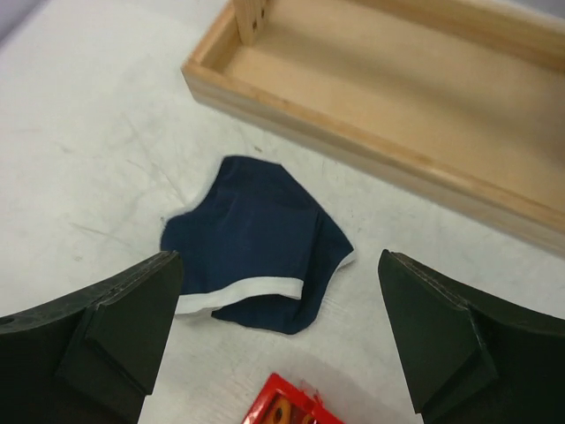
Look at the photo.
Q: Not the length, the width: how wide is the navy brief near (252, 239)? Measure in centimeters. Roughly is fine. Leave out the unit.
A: 17
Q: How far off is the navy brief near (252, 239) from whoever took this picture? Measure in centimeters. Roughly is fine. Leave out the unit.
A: 32
